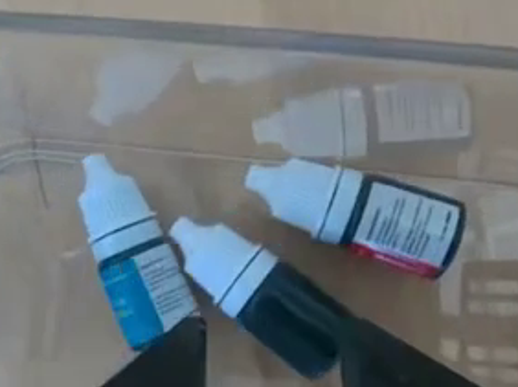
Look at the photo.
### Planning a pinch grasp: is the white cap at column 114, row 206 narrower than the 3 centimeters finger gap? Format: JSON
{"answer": true}

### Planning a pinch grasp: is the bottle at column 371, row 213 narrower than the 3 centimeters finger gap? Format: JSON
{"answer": true}

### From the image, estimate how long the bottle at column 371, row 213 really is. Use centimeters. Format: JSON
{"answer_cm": 5.0}

